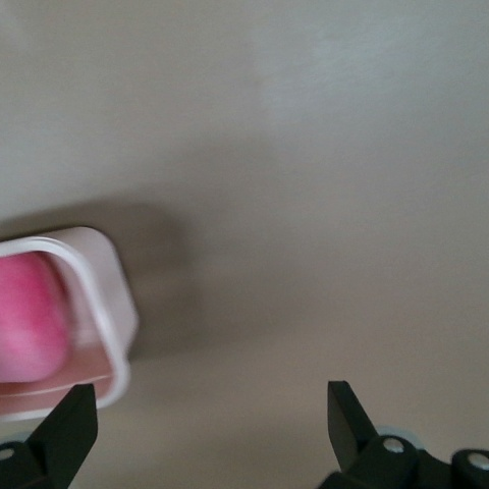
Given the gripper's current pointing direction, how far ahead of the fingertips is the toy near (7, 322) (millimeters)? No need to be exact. 319
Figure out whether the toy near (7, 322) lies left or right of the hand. left
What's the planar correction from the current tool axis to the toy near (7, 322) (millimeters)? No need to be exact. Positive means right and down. (-273, 72)
